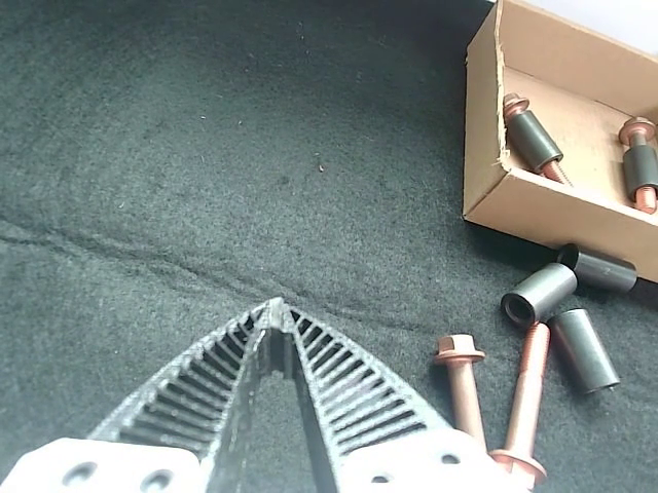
Compute the depth of the spot at pixel x=264, y=351 in camera coordinates.
Answer:
119 mm
How far is the spot at pixel x=75, y=363 located from the spot at pixel x=175, y=240?
Answer:
55 mm
the depth at the spot at pixel x=75, y=363?
Answer:
151 mm
